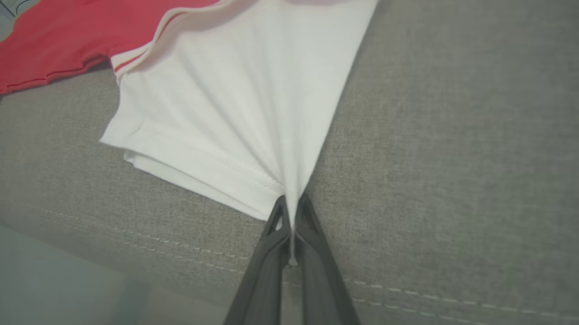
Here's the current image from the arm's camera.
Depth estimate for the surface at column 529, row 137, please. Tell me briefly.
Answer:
It's 7.3 cm away.
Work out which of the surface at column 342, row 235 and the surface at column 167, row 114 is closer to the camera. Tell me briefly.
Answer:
The surface at column 342, row 235, it seems.
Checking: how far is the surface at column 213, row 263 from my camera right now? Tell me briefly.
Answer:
Approximately 9.5 cm.
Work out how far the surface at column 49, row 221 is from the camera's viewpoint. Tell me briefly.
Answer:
Approximately 12.1 cm.
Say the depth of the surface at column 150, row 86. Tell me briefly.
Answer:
It's 12.3 cm away.
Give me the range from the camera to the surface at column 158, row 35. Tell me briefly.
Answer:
Somewhere near 12.1 cm.
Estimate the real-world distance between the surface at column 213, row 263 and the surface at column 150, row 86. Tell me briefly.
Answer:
Straight line: 10.0 cm.
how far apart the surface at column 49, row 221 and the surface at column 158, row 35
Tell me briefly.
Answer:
They're about 12.2 cm apart.
